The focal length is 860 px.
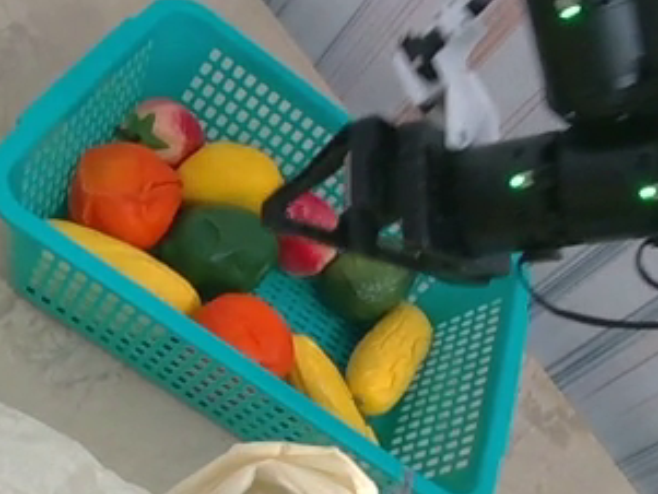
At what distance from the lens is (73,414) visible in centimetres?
51.5

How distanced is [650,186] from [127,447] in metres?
0.340

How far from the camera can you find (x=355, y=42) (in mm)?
894

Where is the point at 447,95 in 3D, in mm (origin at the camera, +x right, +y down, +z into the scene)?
(60, -77, 434)

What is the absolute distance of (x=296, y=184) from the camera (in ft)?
1.436

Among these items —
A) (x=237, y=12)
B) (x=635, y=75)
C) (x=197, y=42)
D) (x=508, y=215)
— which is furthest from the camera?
(x=237, y=12)

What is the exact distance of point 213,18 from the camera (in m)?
0.631

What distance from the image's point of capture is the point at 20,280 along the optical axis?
0.516 m

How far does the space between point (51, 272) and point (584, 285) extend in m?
0.516

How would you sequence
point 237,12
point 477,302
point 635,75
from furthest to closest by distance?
point 237,12 → point 477,302 → point 635,75

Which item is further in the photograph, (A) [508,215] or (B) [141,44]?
(B) [141,44]

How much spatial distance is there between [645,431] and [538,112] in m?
0.325

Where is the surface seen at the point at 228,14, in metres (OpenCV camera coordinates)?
(-0.098, -0.227, 0.842)

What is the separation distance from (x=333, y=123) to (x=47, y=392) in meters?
0.285

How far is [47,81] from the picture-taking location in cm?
65.4

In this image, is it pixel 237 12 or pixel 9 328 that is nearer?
pixel 9 328

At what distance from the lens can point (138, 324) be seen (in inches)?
19.48

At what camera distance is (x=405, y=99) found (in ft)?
2.875

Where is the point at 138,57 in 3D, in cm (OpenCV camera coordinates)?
(-13.1, -13.0, 59.5)

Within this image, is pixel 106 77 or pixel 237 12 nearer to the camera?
pixel 106 77

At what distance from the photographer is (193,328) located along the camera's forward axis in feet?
1.527

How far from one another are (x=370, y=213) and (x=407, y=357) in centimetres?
24.6

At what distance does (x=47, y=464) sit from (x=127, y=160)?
0.830ft
